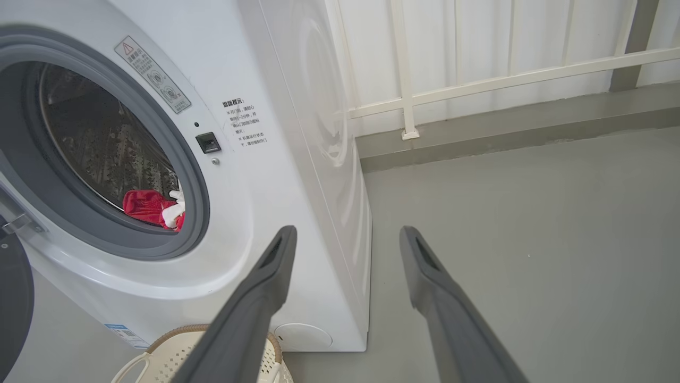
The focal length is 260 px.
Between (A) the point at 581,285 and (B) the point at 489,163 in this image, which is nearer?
(A) the point at 581,285

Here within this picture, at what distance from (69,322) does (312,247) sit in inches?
39.36

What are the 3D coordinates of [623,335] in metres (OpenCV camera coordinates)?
(0.472, 0.240, 0.400)

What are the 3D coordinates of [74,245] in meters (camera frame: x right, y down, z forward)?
(-0.459, 0.094, 0.429)

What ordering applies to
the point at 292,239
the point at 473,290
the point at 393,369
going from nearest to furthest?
the point at 292,239 → the point at 393,369 → the point at 473,290

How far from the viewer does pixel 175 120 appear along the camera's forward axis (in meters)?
0.28

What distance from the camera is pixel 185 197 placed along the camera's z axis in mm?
337

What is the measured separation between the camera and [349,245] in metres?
0.46

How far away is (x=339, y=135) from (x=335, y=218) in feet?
0.58

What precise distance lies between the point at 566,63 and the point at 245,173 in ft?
3.90

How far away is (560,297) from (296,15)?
66.8cm

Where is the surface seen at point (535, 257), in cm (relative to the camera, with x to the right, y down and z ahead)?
(44.0, 14.9, 57.2)

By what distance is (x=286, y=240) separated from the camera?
0.09 m

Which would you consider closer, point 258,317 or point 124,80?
point 258,317

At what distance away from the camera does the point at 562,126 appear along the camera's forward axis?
888mm

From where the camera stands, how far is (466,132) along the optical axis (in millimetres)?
1013

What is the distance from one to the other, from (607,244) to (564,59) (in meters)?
0.72

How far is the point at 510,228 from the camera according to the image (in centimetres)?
66.1

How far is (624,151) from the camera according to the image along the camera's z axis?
774 millimetres

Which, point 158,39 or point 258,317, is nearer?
point 258,317

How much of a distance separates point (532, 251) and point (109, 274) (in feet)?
2.86

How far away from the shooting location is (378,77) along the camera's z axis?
1007mm

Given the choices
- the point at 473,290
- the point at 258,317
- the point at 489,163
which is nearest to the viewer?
the point at 258,317
